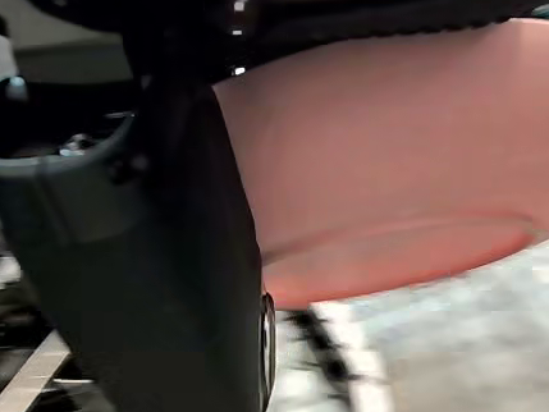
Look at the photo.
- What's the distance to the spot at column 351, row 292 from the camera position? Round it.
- 13 centimetres
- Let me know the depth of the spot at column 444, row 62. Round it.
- 8 centimetres
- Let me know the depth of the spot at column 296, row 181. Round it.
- 9 centimetres
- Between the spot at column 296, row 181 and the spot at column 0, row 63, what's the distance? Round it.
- 29 centimetres
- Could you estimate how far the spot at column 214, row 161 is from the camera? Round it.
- 6 centimetres
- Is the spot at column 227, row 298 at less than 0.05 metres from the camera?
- nope
